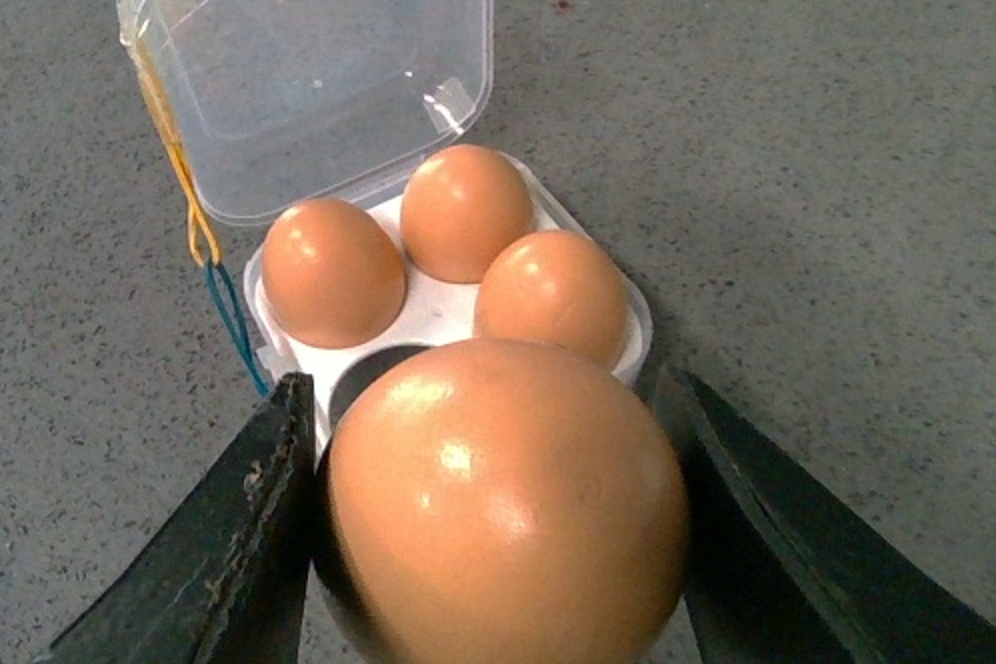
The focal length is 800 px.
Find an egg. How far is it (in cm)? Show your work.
Location: (503, 551)
Edge pixels: (325, 515), (687, 515)
Apparent span = 687 - 325 = 362 px
Real span ~ 3.7 cm
Depth = focal length * real span / apparent span = 800 * 3.7 / 362 = 8.2 cm
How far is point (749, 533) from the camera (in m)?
0.071
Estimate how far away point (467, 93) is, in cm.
27.4
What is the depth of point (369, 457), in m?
0.084
